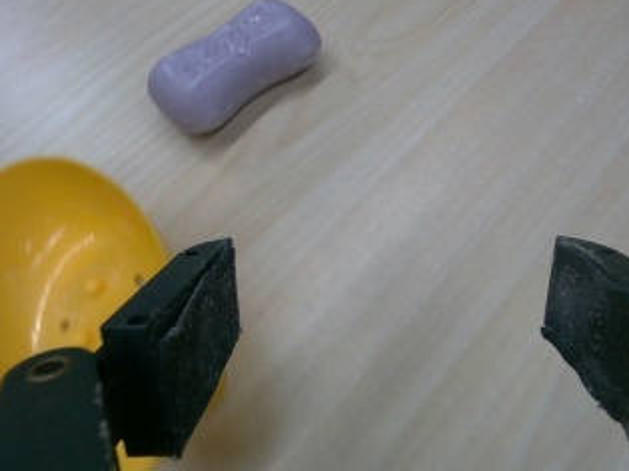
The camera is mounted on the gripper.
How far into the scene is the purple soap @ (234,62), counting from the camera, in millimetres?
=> That's 218 mm.
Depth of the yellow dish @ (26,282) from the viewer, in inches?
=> The depth is 6.5 in.
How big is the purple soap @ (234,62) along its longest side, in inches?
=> About 3.5 in, I think.
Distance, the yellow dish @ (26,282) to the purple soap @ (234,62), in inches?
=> My estimate is 5.3 in.
